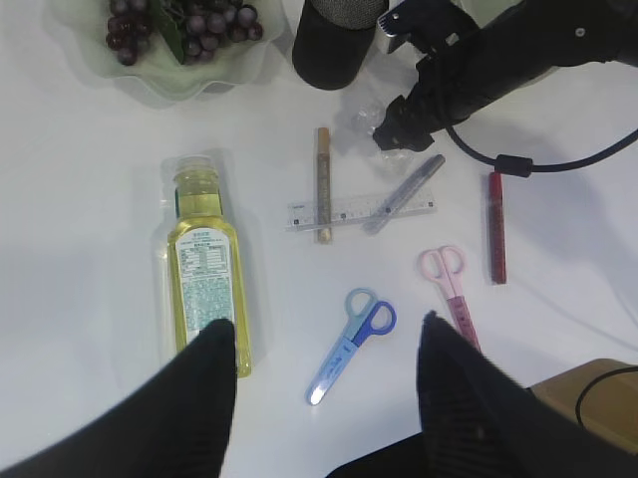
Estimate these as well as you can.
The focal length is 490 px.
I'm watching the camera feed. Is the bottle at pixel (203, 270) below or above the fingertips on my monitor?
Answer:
above
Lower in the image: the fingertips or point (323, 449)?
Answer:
point (323, 449)
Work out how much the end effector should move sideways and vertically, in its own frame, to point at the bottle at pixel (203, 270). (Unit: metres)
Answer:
0.100 left, 0.111 down
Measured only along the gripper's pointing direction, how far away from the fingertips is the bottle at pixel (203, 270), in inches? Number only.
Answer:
10.4
